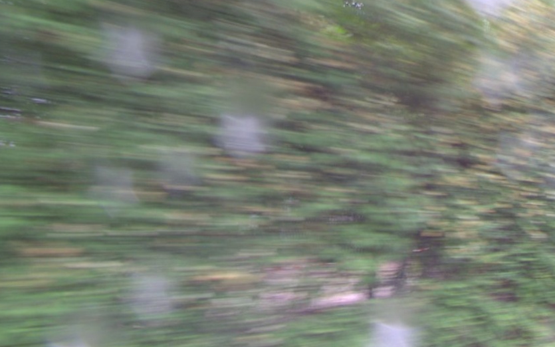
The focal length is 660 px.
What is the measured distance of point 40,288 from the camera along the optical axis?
9.35ft

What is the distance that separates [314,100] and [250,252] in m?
0.95

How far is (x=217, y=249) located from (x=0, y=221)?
1111 millimetres

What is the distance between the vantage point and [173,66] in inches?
125

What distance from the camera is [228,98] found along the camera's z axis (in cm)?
342

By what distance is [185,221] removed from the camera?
134 inches

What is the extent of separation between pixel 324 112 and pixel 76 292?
1.72 m

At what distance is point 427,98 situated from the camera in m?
4.52

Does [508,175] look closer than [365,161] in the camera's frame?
No

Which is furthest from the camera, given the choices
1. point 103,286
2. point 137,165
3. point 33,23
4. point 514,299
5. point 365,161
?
point 514,299

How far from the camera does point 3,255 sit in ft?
9.44

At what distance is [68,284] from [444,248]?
2.87 meters

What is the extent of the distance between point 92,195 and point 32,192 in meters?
0.27

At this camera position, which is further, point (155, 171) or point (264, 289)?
point (264, 289)

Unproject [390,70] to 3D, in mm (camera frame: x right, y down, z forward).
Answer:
(751, -656, 4397)

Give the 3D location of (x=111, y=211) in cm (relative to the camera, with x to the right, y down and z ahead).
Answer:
(-76, 17, 308)

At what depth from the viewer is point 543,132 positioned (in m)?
5.44

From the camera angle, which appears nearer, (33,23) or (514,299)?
(33,23)

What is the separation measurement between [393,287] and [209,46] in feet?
8.71

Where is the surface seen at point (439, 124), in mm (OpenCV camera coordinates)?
(1199, -345, 4840)

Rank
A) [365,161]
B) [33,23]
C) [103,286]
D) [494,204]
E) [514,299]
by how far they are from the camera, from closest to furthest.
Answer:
[33,23]
[103,286]
[365,161]
[494,204]
[514,299]

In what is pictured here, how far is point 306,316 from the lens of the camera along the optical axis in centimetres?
914

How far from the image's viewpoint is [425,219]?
4585 millimetres
